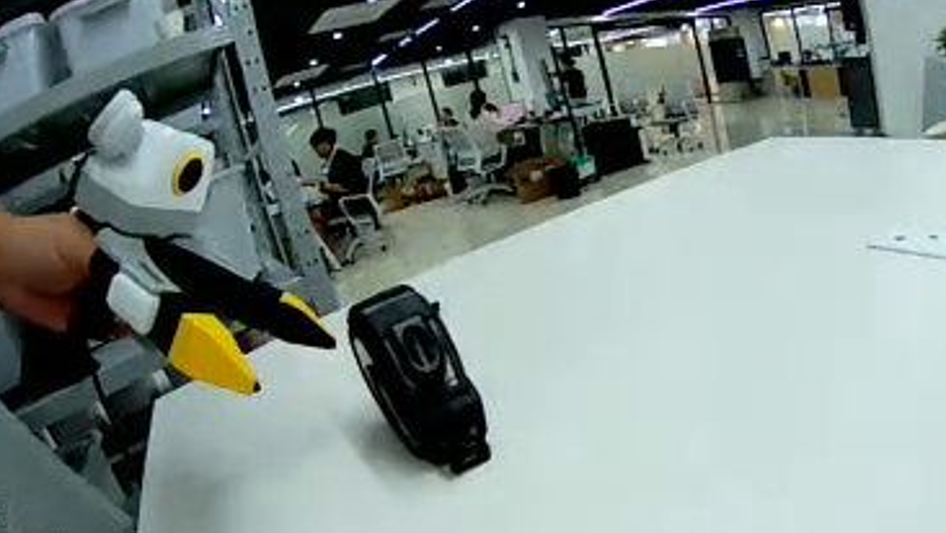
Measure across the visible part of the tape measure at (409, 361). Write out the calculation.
Real size ≈ 10.7 cm
Opposite edges: (377, 293), (461, 471)
Size in the image = √((461 − 377)² + (471 − 293)²) = 197 px
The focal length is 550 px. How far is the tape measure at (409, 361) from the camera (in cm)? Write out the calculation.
Distance = focal length × real size / size in the image = 550 × 10.7 / 197 = 29.9 cm
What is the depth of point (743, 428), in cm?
24.5
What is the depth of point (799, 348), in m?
0.292
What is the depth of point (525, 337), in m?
0.412
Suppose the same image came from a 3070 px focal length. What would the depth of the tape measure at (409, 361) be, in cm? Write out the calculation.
Distance = focal length × real size / size in the image = 3070 × 10.7 / 197 = 166.7 cm
